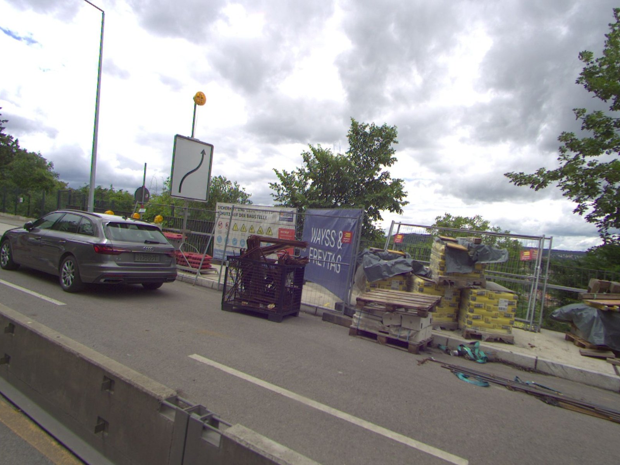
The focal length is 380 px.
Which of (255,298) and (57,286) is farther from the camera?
(57,286)

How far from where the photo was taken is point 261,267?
6.94 meters

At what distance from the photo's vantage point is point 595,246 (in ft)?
33.8

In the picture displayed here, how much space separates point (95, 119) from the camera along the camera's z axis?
18.2m

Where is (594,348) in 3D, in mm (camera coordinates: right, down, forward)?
(4736, 1853, 6044)

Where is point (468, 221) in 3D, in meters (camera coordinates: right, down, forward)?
(10.90, -0.77, 25.67)

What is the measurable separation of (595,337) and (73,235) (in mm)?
9212

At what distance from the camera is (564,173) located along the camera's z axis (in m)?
8.92

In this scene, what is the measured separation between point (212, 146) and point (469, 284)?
8.08m

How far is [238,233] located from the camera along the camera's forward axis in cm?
1206

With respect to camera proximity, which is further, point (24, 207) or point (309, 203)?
point (24, 207)

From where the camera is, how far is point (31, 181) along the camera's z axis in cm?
3465

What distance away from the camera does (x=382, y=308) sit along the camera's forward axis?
6.10 metres

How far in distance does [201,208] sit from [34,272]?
77.1ft

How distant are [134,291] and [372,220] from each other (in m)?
9.21

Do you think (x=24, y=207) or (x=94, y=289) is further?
(x=24, y=207)

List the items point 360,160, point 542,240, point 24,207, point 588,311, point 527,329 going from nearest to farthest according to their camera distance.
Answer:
point 588,311 < point 527,329 < point 542,240 < point 360,160 < point 24,207

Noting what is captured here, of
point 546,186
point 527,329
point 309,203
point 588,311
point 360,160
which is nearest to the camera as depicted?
point 588,311

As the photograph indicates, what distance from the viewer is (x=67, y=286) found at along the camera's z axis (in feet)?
23.3

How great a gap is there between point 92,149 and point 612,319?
19.7 meters

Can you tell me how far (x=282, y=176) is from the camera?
12820mm

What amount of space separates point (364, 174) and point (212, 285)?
6113 mm

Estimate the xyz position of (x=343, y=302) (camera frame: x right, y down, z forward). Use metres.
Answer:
(0.75, 1.48, 8.30)
